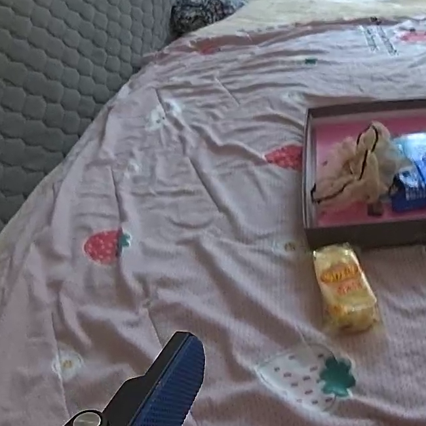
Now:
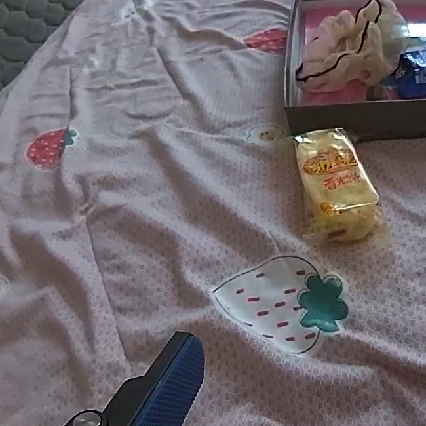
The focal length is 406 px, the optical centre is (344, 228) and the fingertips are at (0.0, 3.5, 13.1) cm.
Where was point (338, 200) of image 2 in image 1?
[347, 303]
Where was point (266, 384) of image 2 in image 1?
out of view
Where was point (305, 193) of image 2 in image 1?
[322, 296]
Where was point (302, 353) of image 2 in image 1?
[323, 411]
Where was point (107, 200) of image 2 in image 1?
[165, 297]
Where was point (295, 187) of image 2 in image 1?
[314, 291]
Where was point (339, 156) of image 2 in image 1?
[346, 268]
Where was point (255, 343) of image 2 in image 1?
[290, 405]
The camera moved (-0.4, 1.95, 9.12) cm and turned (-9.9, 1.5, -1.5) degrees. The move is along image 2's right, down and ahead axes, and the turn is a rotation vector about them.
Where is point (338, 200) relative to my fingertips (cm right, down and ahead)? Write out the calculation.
In image 1: (347, 303)
Lens distortion: small
Corrected for the turn = (347, 303) rotated by (9.9, -1.5, 1.5) degrees = (335, 232)
Parallax in y = 232 − 200 = 32 px
Pixels from centre = 232 − 228 = 4 px
Depth = (focal length × move down − pixels from centre × move ahead) ÷ parallax = (406 × 1.95 − 4 × 9.12) ÷ 32 = (791.7 − 36.48) ÷ 32 = 755.22 ÷ 32 = 23.6 cm
Right of the camera = (x − centre x) × depth ÷ focal length = (338 − 344) × 23.6 ÷ 406 = -0.3 cm
Down from the camera = (y − centre y) × depth ÷ focal length = (200 − 228) × 23.6 ÷ 406 = -1.6 cm
From the fingertips = (right, down, depth) − fingertips = (-0.3, -1.6, 23.6) − (0.0, 3.5, 13.1) = (-0.3, -5.1, 10.5) cm
Would closing now pinch that exact spot? no
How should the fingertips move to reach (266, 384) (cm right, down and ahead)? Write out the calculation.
In image 1: out of view, so can't triangulate
Estimated depth ≈ 18.7 cm
Right of the camera ≈ -3.8 cm
Down from the camera ≈ 7.7 cm
From the fingertips = (right, down, depth) − fingertips = (-3.8, 7.7, 18.7) − (0.0, 3.5, 13.1) = (-3.8, 4.2, 5.6) cm
Would closing now pinch that exact spot? no
